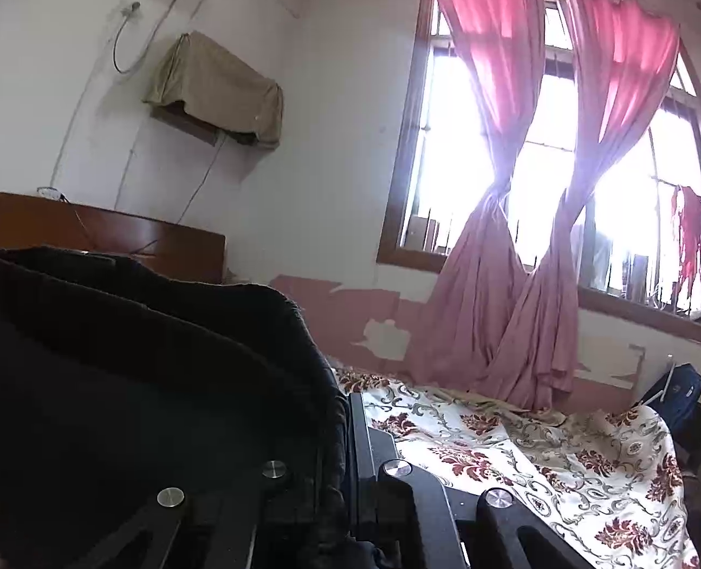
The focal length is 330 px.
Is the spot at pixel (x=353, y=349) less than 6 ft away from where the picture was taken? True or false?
true
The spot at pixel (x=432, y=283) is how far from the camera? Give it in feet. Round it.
5 ft
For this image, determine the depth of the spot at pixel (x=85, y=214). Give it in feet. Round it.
3 ft
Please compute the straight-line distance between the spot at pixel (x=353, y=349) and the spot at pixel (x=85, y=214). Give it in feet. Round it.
4 ft
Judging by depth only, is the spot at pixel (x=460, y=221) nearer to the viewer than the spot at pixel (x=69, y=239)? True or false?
false
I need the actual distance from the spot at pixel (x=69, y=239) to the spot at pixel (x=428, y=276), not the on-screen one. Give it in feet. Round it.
5 ft
